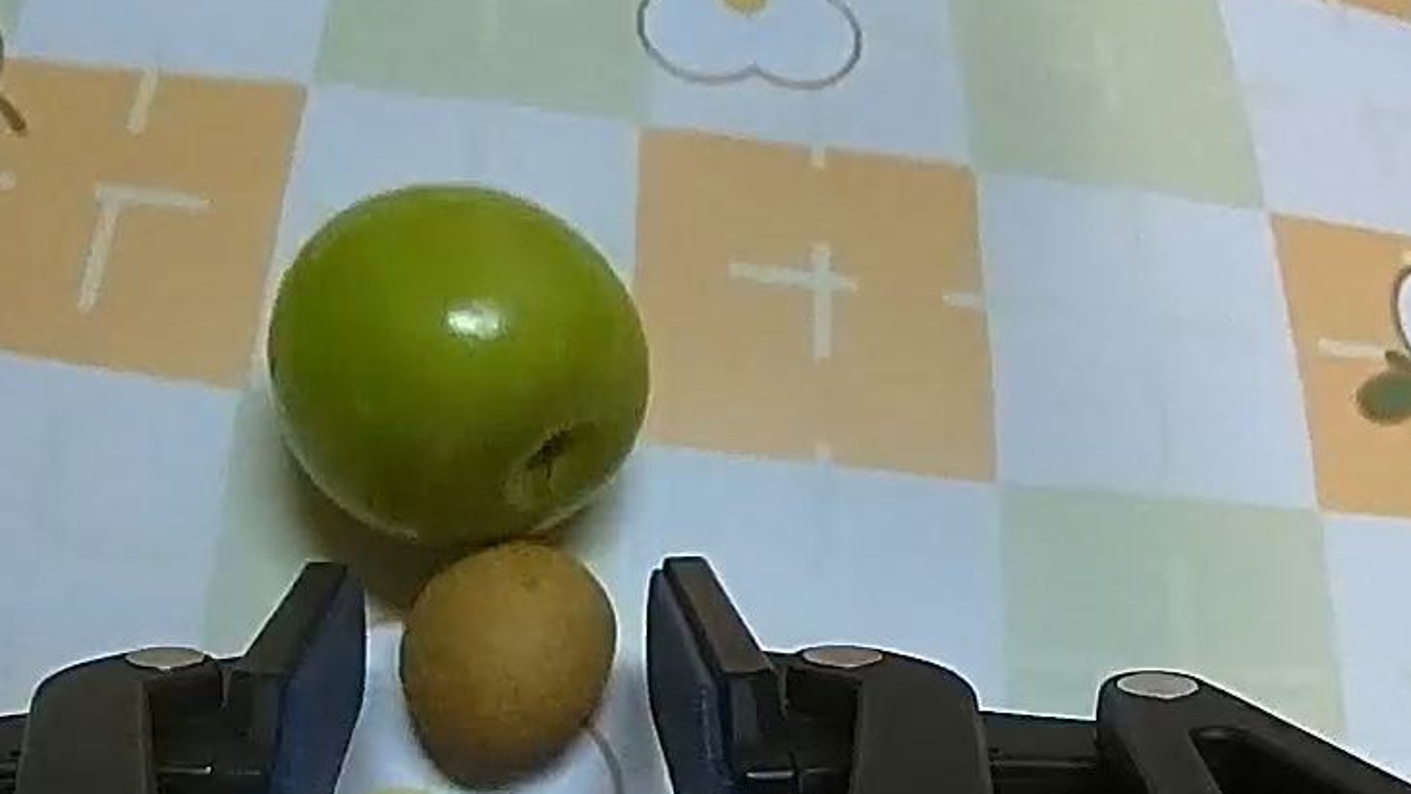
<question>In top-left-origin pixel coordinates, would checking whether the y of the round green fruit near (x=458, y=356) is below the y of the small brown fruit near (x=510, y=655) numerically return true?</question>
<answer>Yes</answer>
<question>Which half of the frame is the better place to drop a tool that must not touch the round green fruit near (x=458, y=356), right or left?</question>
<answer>Right</answer>
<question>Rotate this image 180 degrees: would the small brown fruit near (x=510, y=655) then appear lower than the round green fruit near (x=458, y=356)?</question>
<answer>No</answer>
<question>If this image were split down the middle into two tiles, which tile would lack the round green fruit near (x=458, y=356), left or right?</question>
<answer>Right</answer>
